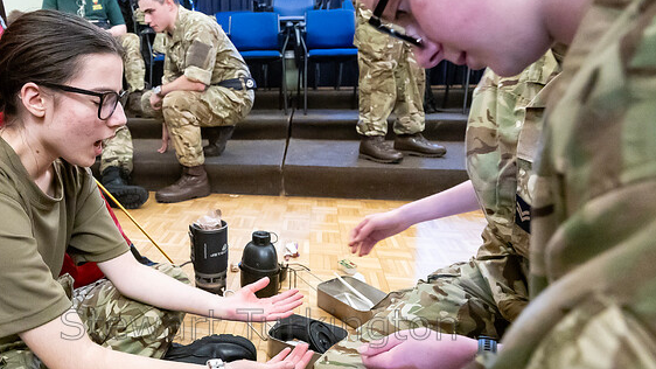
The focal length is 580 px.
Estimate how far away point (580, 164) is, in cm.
38.5
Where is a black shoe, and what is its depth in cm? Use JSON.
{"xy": [213, 349], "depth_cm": 110.3}
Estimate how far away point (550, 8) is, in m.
0.470
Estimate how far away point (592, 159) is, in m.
0.379
